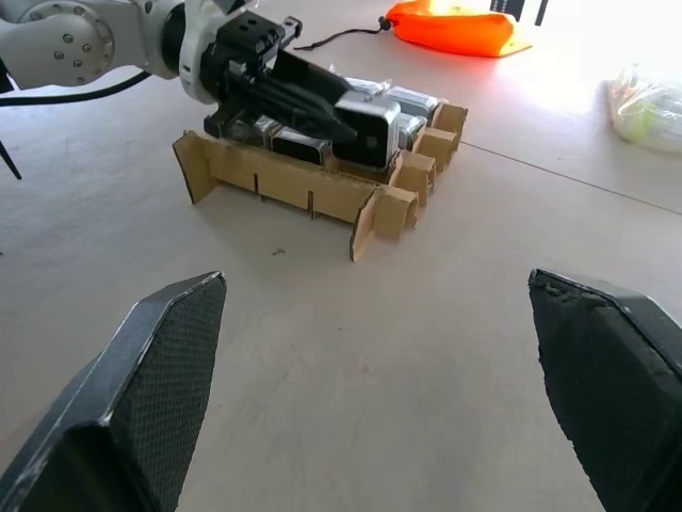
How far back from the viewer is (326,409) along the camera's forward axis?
0.207 m

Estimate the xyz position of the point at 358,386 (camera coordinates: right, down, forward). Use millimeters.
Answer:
(12, 68, 215)

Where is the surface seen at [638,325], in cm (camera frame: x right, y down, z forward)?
(4.8, 1.1, 6.6)

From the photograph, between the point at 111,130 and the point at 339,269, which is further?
the point at 111,130

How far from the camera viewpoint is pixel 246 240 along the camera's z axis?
0.288 meters

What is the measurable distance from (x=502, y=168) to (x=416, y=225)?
0.115 metres

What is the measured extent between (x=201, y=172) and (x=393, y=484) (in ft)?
0.778

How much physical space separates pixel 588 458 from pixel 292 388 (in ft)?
0.519

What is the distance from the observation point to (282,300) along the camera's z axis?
25.2 cm

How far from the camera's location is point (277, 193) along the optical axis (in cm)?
29.4

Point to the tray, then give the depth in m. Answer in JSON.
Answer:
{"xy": [289, 181], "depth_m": 0.284}

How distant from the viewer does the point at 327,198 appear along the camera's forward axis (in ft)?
0.910

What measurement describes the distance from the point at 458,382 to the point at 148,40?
28.0 cm

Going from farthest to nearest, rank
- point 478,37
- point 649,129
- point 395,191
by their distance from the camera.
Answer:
point 478,37 → point 649,129 → point 395,191

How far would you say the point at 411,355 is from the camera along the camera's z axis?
227 millimetres

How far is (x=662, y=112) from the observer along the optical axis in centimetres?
34.0

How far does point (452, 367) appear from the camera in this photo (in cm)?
22.3
